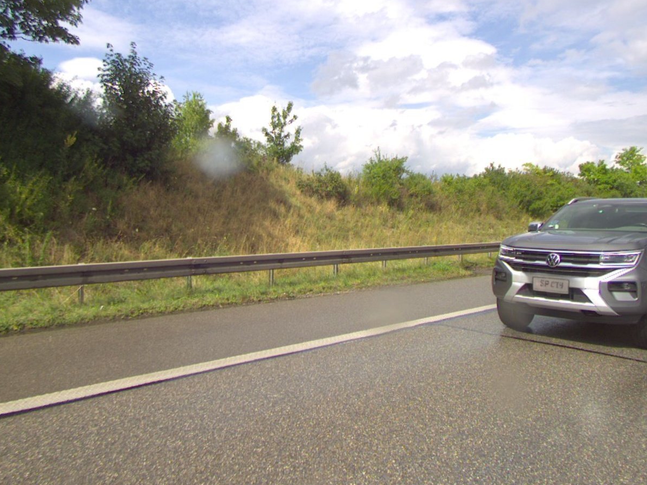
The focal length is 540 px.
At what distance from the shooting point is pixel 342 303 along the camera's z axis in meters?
9.30

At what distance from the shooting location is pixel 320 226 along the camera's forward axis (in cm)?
2042

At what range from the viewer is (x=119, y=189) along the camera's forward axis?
540 inches

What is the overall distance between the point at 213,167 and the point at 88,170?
6330 mm

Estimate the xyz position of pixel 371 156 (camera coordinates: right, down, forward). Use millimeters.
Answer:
(2446, -4301, 27771)

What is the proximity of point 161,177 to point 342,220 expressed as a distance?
845 centimetres

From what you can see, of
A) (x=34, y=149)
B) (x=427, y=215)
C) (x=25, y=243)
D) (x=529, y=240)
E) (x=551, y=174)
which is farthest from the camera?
(x=551, y=174)

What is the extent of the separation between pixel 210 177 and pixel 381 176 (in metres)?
11.1

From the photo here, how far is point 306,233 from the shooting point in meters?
19.0

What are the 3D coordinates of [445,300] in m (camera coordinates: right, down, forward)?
(2.16, 0.99, 9.86)

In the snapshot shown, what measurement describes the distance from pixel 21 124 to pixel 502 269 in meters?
12.0

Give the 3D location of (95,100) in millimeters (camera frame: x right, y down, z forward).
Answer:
(-7447, -4468, 16763)

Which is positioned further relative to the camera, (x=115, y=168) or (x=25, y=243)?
(x=115, y=168)

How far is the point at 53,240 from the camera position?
36.4 ft

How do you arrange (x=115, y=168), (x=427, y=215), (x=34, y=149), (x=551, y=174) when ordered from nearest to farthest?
(x=34, y=149)
(x=115, y=168)
(x=427, y=215)
(x=551, y=174)

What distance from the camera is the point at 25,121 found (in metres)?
13.3

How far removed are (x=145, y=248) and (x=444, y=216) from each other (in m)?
20.2

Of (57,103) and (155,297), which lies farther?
(57,103)

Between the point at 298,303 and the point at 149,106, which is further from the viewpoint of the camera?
the point at 149,106

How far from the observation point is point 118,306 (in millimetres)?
7970

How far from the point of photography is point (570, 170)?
46.9 metres

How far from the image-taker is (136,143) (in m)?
14.4

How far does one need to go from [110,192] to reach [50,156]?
5.92 ft
